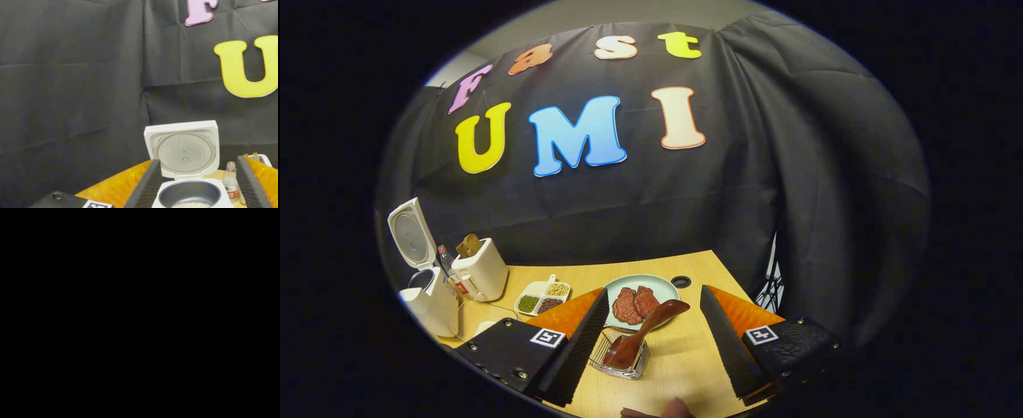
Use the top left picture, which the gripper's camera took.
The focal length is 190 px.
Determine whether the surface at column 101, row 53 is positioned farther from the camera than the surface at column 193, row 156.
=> yes
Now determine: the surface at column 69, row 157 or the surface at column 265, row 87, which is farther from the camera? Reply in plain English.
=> In this photo, of the surface at column 69, row 157 and the surface at column 265, row 87, the more distant one is the surface at column 69, row 157.
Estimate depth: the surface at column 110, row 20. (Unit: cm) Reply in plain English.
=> From the lens, the surface at column 110, row 20 is about 115.7cm away.
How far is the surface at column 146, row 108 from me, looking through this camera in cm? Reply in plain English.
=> The distance from the camera to the surface at column 146, row 108 comes out to 131.8cm.
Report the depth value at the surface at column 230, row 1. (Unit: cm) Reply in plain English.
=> The distance between the lens and the surface at column 230, row 1 is 81.3cm.
